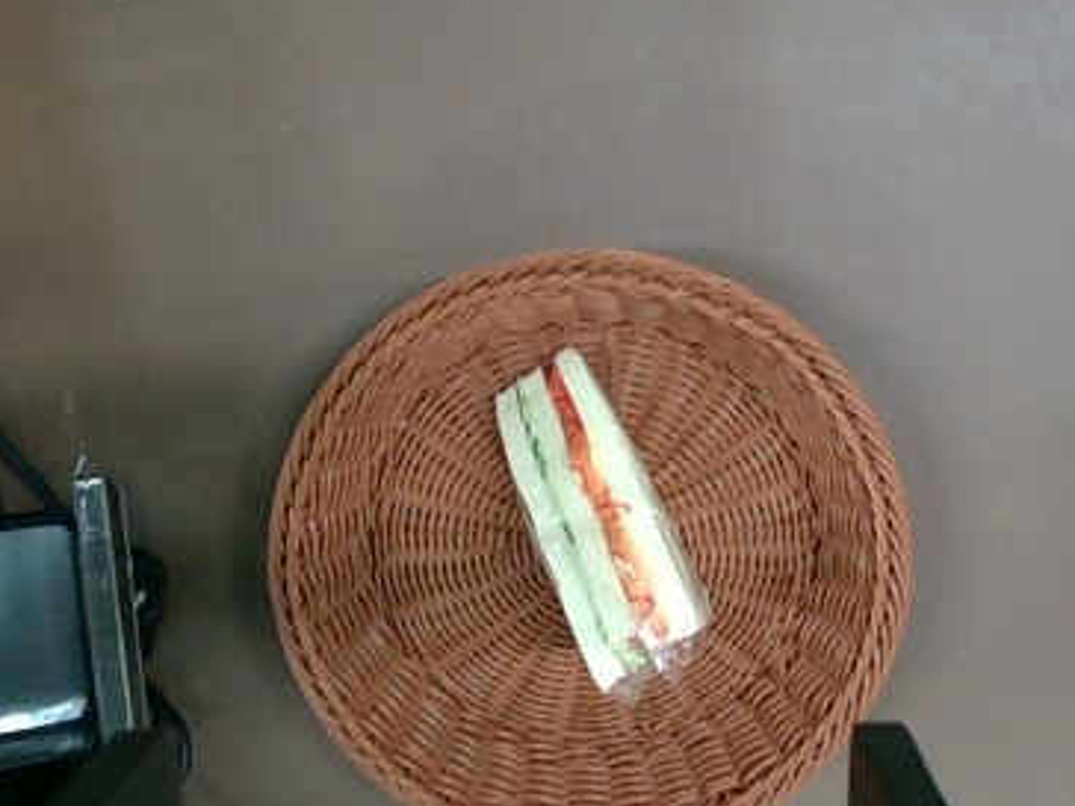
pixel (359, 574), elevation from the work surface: 0.020 m.
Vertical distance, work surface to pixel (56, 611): 0.061 m.
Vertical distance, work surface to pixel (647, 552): 0.106 m.
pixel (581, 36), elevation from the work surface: 0.000 m.
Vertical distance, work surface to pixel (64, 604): 0.061 m.
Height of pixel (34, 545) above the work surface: 0.062 m.
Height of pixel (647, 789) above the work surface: 0.031 m.
